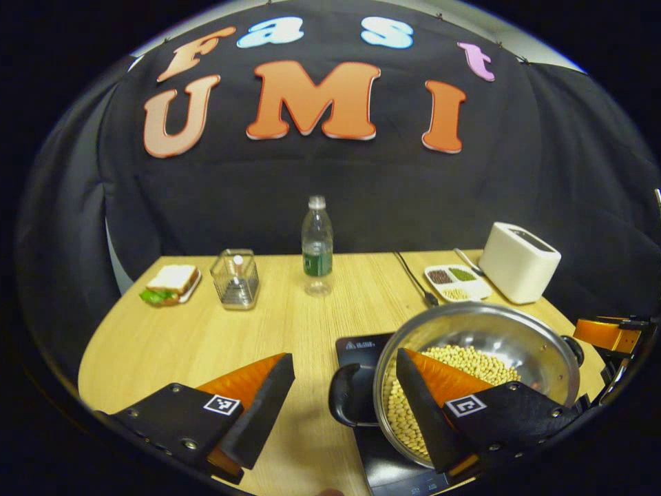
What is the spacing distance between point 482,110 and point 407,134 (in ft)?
1.098

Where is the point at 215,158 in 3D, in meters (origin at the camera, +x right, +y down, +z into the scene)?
(-0.354, -0.310, 0.553)

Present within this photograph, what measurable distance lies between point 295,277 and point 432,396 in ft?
1.577

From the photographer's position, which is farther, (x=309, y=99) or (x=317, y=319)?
(x=309, y=99)

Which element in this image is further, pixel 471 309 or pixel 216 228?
pixel 216 228

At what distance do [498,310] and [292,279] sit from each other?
44.6cm

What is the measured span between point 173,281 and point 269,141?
490 mm

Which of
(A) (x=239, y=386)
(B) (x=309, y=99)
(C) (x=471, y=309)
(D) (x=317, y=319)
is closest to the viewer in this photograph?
(A) (x=239, y=386)

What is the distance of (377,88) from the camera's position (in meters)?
0.462

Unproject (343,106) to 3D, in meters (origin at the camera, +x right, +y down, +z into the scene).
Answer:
(0.030, -0.454, 0.501)

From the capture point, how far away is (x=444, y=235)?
741 mm

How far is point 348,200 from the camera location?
66.2 cm

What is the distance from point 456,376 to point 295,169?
2.112 ft

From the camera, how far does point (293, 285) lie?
1.668 feet

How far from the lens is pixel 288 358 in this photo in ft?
0.433

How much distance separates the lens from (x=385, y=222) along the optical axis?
0.702 m

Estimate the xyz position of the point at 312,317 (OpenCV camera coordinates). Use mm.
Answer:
(-35, 155, 410)

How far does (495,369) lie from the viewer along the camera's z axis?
0.196 m

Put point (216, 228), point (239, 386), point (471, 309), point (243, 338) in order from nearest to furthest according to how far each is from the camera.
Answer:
point (239, 386), point (471, 309), point (243, 338), point (216, 228)

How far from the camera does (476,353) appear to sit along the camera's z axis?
0.234 m

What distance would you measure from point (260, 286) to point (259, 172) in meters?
0.376

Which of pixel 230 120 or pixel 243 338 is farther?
pixel 230 120

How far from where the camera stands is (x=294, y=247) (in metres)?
0.741
